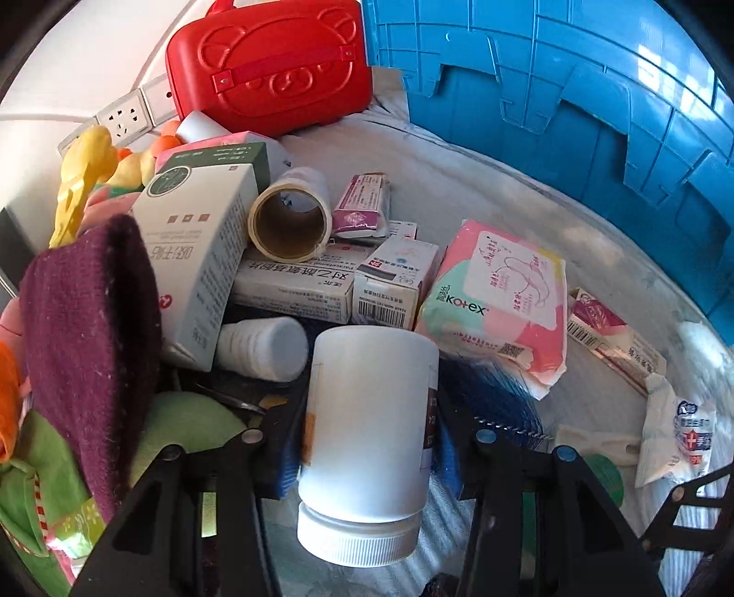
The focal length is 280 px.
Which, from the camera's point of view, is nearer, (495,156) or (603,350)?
(603,350)

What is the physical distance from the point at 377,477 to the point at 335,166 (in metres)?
0.291

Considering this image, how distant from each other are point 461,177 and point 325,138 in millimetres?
197

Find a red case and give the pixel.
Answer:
(271,64)

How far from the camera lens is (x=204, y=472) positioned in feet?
0.199

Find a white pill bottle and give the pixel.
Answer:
(367,427)

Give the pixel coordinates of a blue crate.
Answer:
(574, 92)

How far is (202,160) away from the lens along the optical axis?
132 millimetres

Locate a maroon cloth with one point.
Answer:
(87,322)

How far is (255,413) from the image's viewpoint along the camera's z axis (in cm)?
11.5

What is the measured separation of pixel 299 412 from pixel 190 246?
8.8cm

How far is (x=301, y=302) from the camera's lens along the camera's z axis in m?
0.135

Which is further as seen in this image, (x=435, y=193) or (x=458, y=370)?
(x=435, y=193)

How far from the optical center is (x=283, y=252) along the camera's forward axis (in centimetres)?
14.9

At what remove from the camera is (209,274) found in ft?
0.368

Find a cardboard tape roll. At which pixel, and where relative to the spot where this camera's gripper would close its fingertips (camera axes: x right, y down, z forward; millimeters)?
(290, 218), offset (-43, -88, 23)

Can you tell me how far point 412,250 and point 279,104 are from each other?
1.031 feet

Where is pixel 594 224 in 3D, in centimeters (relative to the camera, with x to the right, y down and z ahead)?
(21.7, -8.2, 19.2)

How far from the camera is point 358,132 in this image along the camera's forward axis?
333mm

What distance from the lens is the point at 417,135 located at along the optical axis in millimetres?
296

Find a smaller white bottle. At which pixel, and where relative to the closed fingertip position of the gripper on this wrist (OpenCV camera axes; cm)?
[262,342], offset (-4.2, -2.2, -2.1)

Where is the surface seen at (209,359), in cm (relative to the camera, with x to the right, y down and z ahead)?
(-6.7, 2.1, 10.7)

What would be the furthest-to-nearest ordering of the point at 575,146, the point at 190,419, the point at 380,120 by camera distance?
the point at 380,120 > the point at 575,146 > the point at 190,419
